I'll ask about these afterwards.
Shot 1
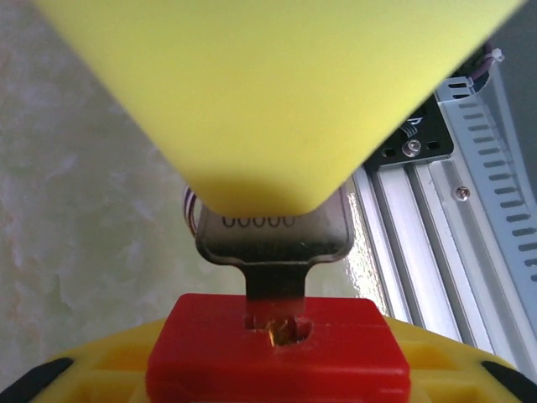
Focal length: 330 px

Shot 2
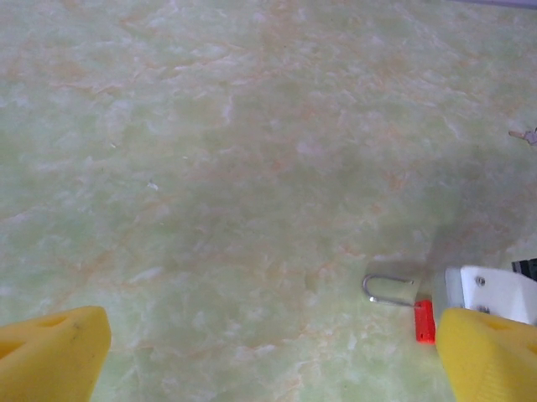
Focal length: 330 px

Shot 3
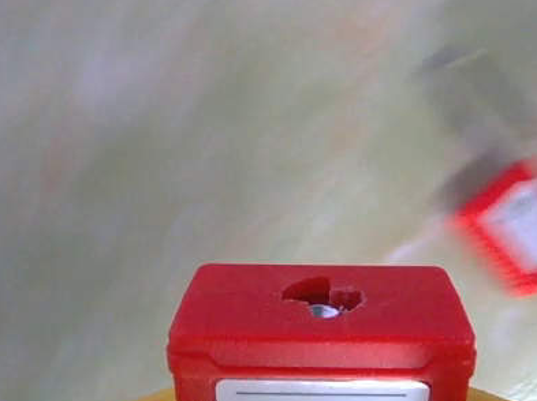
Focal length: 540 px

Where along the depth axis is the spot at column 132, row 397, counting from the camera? 21.3cm
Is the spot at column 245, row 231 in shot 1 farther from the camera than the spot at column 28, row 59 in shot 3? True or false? false
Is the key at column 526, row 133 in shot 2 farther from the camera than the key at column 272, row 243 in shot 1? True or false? true
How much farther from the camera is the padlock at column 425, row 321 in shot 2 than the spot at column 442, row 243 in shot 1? 8.0cm
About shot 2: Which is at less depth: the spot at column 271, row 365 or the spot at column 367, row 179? the spot at column 271, row 365
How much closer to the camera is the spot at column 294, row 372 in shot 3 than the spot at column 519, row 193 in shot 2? 36.9cm
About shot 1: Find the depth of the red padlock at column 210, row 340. 5.1cm
